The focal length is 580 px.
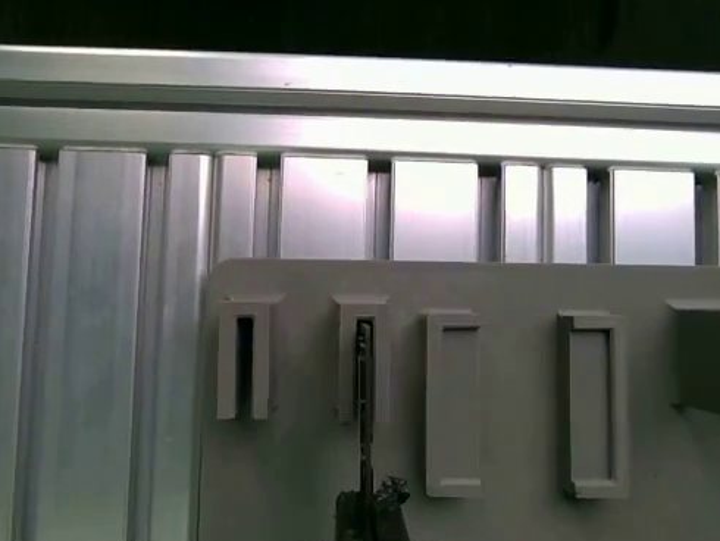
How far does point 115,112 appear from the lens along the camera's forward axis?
196 mm

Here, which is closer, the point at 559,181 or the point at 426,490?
the point at 426,490

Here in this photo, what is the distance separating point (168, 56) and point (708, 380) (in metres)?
0.205

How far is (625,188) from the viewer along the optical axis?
0.211 m

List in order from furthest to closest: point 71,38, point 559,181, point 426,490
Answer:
1. point 71,38
2. point 559,181
3. point 426,490

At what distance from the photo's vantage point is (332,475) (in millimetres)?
192

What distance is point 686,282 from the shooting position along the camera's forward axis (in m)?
0.205

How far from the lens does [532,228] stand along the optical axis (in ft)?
0.680

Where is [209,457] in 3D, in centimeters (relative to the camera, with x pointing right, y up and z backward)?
(-5.0, -6.2, -19.0)

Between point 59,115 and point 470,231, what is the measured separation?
148 millimetres

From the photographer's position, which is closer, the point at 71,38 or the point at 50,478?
the point at 50,478

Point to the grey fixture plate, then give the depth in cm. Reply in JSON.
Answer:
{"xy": [504, 346], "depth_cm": 19.8}

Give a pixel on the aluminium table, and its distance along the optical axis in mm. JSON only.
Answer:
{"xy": [34, 346], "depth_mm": 191}

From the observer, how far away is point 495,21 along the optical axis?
101.7 centimetres

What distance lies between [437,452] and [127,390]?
0.342 feet

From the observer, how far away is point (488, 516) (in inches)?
7.69

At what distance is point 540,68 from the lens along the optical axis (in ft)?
0.688

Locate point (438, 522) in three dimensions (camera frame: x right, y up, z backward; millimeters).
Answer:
(26, -83, -194)

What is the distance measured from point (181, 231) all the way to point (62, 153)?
1.96 inches
